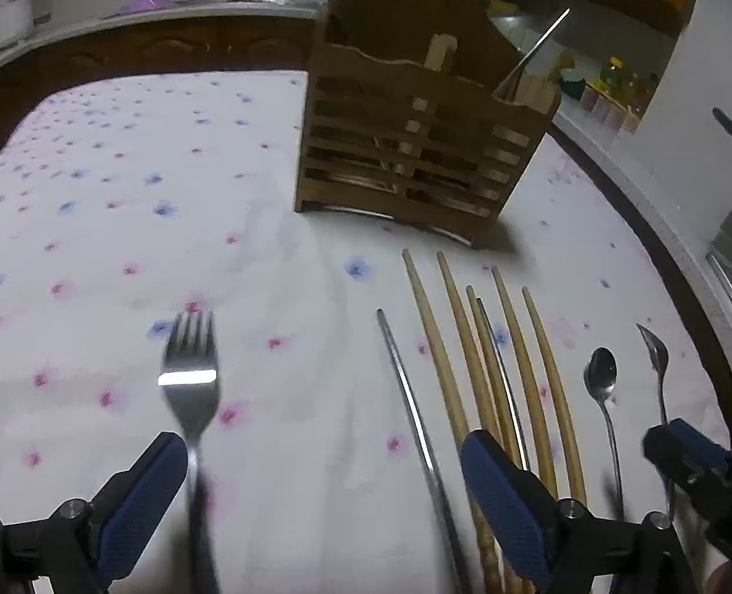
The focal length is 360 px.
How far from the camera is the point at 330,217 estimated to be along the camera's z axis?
0.239m

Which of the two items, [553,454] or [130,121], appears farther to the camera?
[130,121]

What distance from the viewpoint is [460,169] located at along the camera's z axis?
0.715 ft

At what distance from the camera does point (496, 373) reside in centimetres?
19.2

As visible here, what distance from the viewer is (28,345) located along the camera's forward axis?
125 millimetres

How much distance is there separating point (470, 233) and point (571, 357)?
11.4 cm

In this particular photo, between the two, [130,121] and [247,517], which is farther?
[130,121]

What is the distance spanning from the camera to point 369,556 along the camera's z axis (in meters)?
0.117

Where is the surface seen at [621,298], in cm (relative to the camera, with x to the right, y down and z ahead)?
(25.0, -0.6, 28.9)

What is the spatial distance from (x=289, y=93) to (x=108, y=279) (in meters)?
0.312

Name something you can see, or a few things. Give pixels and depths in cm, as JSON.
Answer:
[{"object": "wooden caddy", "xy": [420, 141], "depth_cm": 20.2}, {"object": "tablecloth", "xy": [104, 229], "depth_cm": 18.5}, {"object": "wooden chopsticks", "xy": [470, 353], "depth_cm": 19.5}, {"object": "fork", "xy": [192, 394], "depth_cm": 13.9}]

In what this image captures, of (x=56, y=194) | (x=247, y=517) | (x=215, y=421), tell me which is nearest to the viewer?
(x=247, y=517)

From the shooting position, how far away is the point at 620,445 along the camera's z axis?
0.184 metres

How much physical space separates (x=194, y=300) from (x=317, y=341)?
0.067 metres

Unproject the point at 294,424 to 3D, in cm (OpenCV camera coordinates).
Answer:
(-3.0, 5.4, 14.5)

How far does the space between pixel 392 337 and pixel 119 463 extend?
144mm

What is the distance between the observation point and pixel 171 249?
18.8 centimetres

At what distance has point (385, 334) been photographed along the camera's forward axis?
7.42 inches
